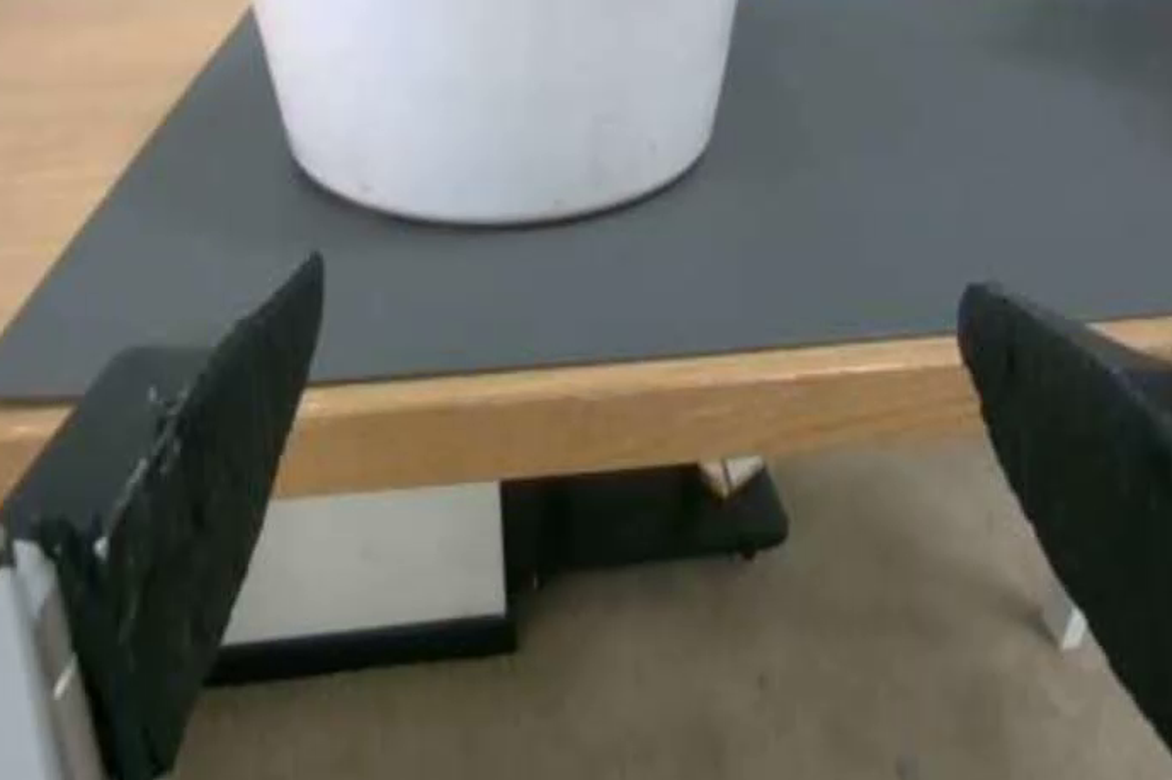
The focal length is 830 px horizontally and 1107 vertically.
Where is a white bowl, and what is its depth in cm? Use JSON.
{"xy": [499, 17], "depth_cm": 28.5}
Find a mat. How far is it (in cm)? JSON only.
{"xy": [950, 135], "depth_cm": 40.9}
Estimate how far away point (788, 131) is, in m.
0.411
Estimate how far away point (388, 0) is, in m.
0.285
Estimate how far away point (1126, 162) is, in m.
0.386
